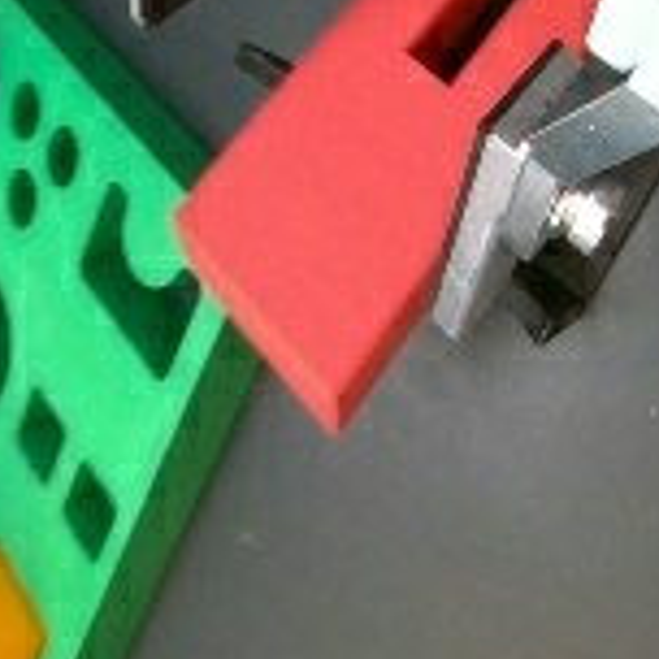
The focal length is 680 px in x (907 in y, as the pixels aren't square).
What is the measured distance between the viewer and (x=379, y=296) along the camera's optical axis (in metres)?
0.18

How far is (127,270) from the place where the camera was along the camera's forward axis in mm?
324

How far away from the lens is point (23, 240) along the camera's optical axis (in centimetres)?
31.2

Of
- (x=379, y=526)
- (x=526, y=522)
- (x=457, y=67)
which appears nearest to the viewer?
(x=457, y=67)

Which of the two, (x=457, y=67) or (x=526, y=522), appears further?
(x=526, y=522)

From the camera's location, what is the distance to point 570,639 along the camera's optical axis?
26.4 centimetres

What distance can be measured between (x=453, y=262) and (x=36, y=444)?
0.874 feet

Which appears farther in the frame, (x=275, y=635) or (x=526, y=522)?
(x=275, y=635)

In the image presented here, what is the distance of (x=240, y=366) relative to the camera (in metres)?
0.30

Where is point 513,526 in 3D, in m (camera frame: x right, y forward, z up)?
(0.069, 0.270, -0.056)

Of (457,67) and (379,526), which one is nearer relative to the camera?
(457,67)

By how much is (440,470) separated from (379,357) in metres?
0.11

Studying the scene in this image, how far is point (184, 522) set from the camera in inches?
13.21

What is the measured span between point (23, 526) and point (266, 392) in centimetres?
13.0

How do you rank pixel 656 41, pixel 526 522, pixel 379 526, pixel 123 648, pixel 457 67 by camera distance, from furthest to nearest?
pixel 123 648 → pixel 379 526 → pixel 526 522 → pixel 457 67 → pixel 656 41

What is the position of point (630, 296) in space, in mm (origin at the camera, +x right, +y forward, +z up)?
(104, 247, 9)

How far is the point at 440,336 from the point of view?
27.8cm

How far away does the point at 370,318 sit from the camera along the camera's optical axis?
17.7 centimetres

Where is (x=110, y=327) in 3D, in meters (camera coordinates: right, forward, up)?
(-0.096, 0.290, 0.001)

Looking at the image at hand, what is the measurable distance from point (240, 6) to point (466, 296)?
220 mm

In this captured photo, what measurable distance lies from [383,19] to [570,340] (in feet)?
0.37

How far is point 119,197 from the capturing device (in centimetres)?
29.6

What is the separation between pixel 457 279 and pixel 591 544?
6.28 inches
